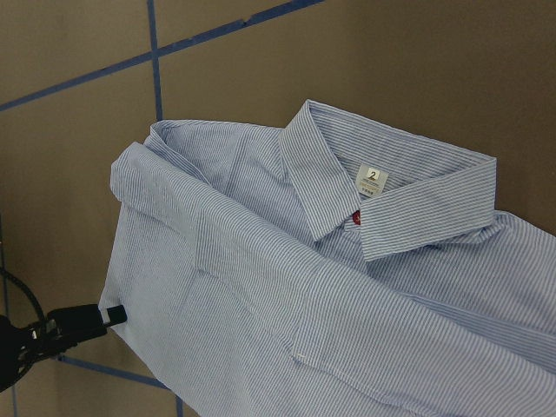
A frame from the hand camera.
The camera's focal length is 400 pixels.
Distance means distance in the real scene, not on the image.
Please give distance of point (53, 232) from point (329, 100).
44.9 cm
Judging from the image, how far is point (314, 261) from point (416, 147)?
11.7 cm
how far away is point (213, 84) from the camera in this shot
41.4 cm
